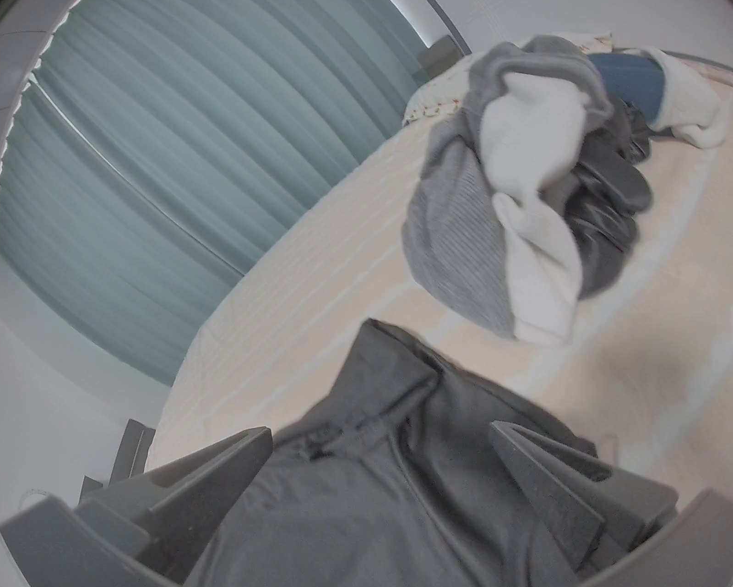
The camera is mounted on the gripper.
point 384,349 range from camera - 183 millimeters.
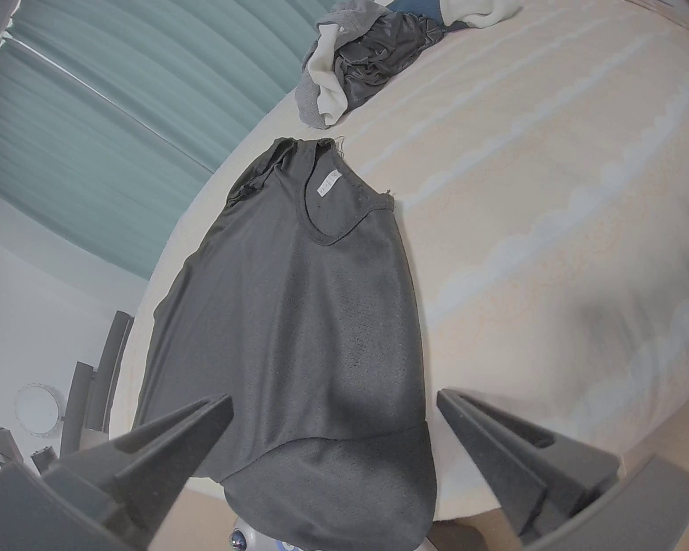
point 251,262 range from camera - 259 millimeters.
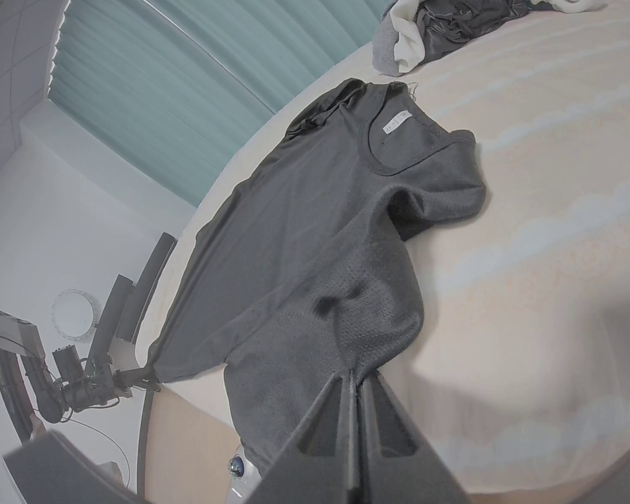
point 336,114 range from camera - 310 millimeters.
